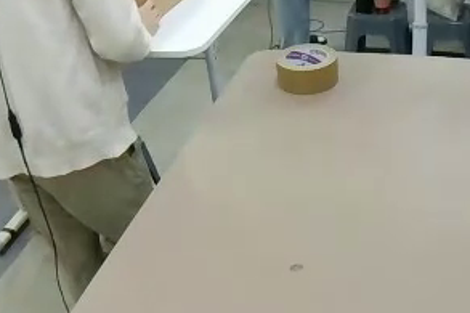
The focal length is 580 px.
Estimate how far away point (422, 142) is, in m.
0.863
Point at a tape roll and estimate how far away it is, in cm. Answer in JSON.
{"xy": [307, 68], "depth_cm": 98.8}
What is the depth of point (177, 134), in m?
2.571
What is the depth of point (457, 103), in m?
0.946
